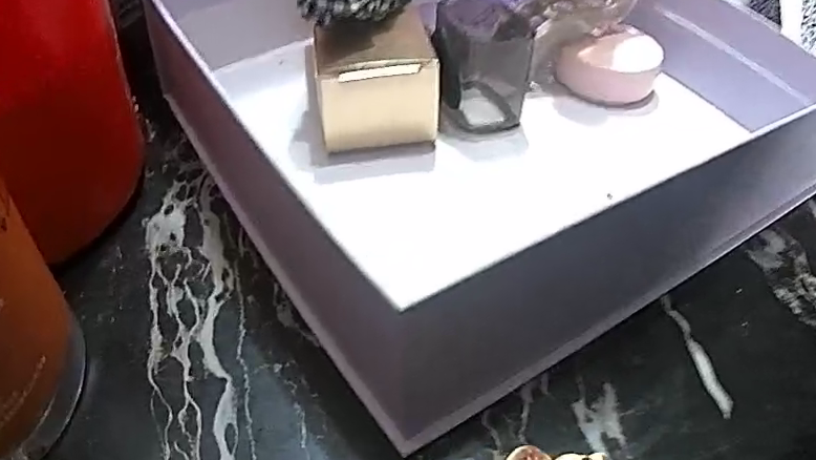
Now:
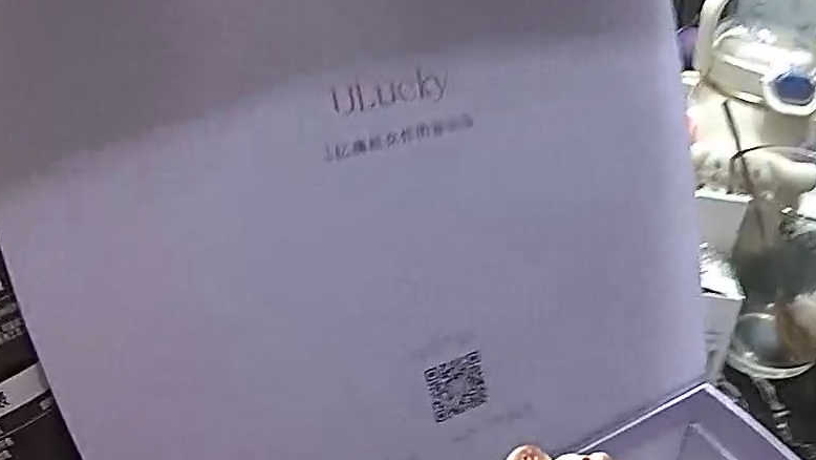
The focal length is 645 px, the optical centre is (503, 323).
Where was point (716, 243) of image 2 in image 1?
out of view
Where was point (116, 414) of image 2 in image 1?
out of view
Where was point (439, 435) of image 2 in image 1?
out of view
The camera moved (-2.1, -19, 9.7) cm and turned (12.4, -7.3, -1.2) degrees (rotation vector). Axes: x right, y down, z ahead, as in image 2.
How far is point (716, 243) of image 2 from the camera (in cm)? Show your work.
In image 1: out of view, so can't triangulate
Depth by eye: about 30.6 cm
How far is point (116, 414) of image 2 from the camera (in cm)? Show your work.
In image 1: out of view, so can't triangulate
Depth by eye: about 14.5 cm
